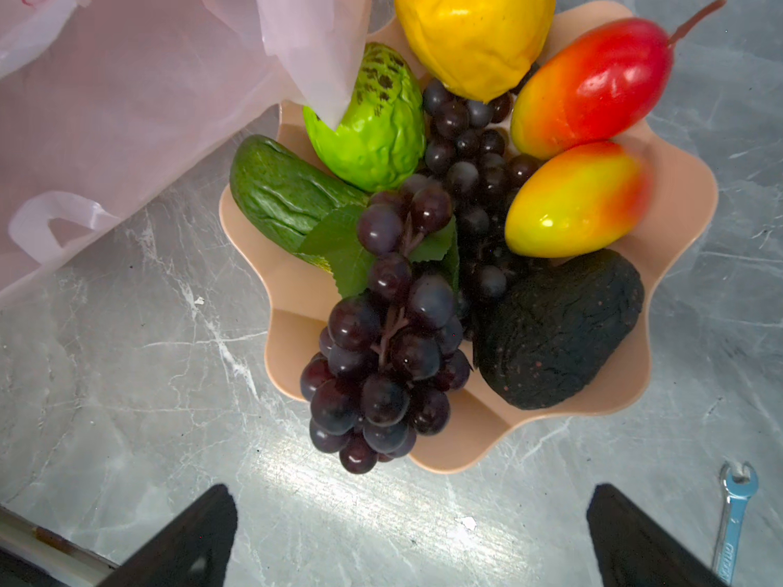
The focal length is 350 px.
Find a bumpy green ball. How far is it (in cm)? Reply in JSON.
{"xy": [374, 150], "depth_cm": 18.1}
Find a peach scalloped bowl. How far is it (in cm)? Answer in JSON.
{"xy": [304, 297], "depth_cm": 21.7}
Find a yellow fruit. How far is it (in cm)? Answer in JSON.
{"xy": [478, 42], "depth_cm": 15.1}
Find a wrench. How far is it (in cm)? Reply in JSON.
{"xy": [742, 486], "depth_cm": 21.3}
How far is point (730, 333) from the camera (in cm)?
22.3
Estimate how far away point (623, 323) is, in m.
0.160
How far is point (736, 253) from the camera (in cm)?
22.6
